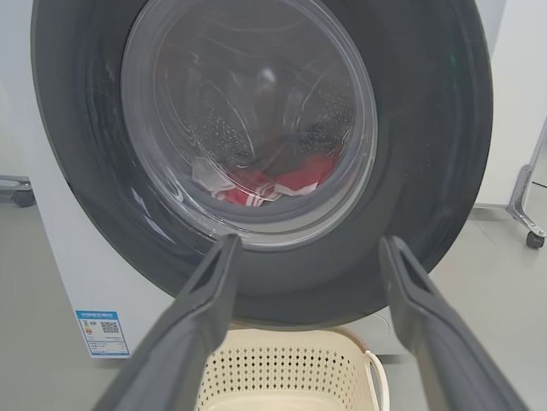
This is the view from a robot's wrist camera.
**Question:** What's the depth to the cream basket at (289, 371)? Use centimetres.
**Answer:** approximately 58.5 centimetres

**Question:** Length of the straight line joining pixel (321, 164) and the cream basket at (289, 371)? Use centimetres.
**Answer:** approximately 35.6 centimetres

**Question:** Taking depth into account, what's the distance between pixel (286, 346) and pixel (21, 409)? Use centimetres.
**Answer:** approximately 44.0 centimetres

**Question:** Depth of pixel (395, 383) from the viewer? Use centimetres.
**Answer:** approximately 61.4 centimetres

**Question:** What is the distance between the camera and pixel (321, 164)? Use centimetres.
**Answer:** approximately 49.8 centimetres

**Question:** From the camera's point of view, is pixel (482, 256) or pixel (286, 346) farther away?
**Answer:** pixel (482, 256)

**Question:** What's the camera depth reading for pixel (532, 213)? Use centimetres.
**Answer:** approximately 127.7 centimetres

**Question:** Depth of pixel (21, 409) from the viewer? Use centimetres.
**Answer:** approximately 58.4 centimetres

